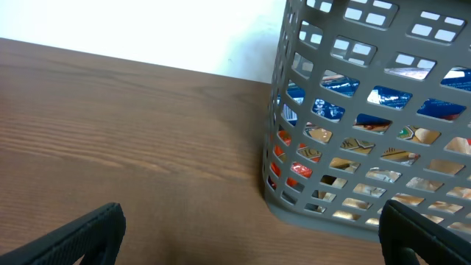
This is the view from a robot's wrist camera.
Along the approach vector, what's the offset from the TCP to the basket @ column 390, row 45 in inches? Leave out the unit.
3

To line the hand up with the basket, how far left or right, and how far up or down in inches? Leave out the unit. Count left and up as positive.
[-4, 2]

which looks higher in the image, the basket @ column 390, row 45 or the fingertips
the basket @ column 390, row 45

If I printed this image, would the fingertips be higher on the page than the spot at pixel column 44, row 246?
yes

